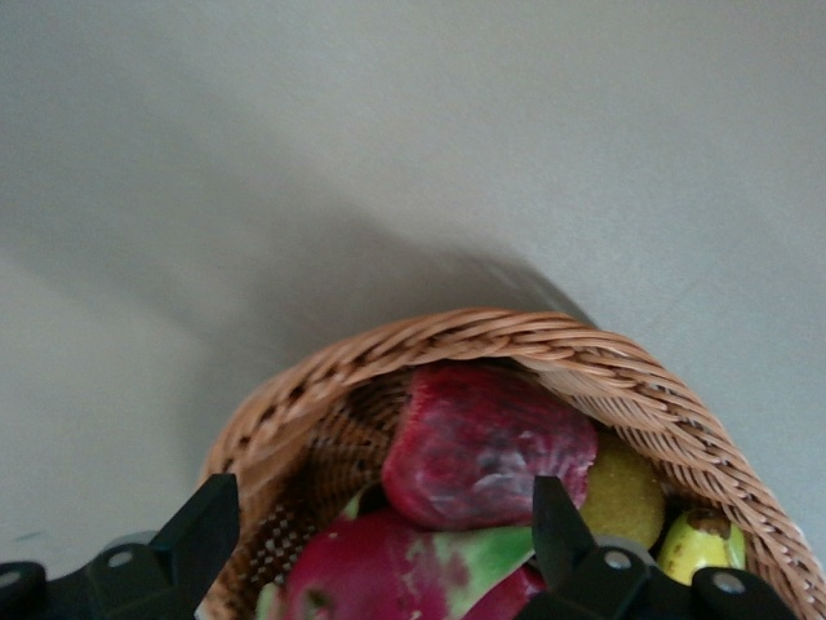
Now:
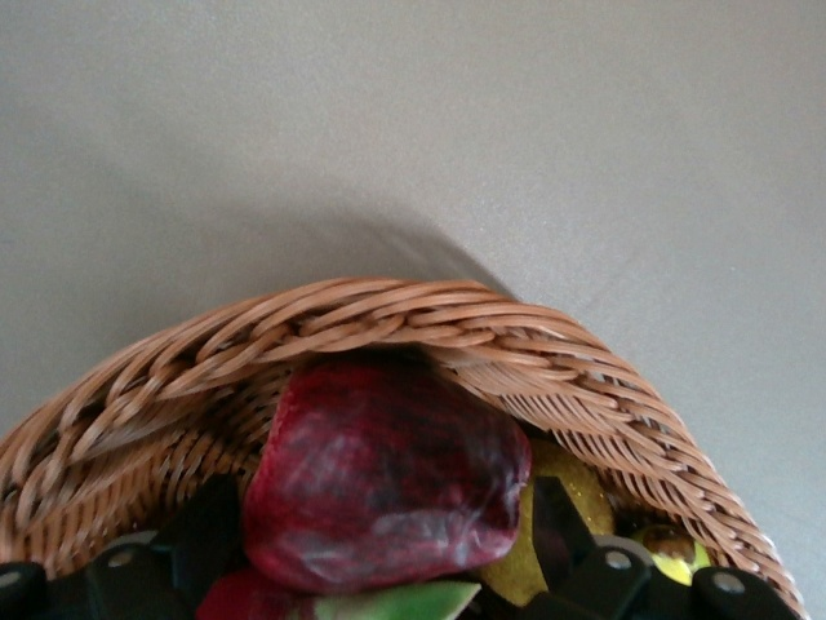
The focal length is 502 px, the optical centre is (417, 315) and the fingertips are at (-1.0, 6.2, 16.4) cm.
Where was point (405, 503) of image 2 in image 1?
[504, 467]
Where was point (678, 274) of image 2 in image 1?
[730, 302]
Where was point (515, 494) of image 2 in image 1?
[584, 469]
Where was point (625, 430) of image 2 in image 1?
[673, 429]
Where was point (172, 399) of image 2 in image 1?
[346, 387]
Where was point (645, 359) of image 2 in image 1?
[699, 372]
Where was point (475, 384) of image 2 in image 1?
[553, 385]
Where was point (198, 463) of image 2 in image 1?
[337, 434]
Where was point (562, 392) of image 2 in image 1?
[623, 396]
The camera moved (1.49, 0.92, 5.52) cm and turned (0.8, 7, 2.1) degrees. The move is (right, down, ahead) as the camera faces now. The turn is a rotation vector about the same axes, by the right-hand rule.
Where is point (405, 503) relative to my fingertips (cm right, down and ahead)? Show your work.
In image 1: (504, 467)
Lens distortion: small
Without the rotation = (504, 467) rotated by (-0.8, -7, -2.1) degrees = (448, 470)
Shift in x = 448 - 405 = 43 px
Pixels from centre = 448 - 417 = 31 px
Depth = (focal length * move right - pixels from centre * move ahead) / shift = (502 * 1.49 - 31 * 5.52) / 43 = (747.98 - 171.12) / 43 = 576.86 / 43 = 13.4 cm
Right of the camera = (x - centre x) * depth / focal length = (405 - 417) * 13.4 / 502 = -0.3 cm
Down from the camera = (y - centre y) * depth / focal length = (503 - 315) * 13.4 / 502 = 5.0 cm
Offset = (right, down, depth) - fingertips = (-0.3, 5.0, 13.4) - (-1.0, 6.2, 16.4) = (0.7, -1.2, -3.0) cm
Between the fingers? maybe
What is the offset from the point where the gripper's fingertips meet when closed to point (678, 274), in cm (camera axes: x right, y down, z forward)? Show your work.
In image 1: (730, 302)
Lens distortion: small, but there's too little parallax to triangulate reliably
Depth: about 21.1 cm
Right of the camera = (x - centre x) * depth / focal length = (678 - 417) * 21.1 / 502 = 11.0 cm
Down from the camera = (y - centre y) * depth / focal length = (274 - 315) * 21.1 / 502 = -1.7 cm
Offset = (right, down, depth) - fingertips = (11.0, -1.7, 21.1) - (-1.0, 6.2, 16.4) = (12.0, -7.9, 4.7) cm
Between the fingers? no
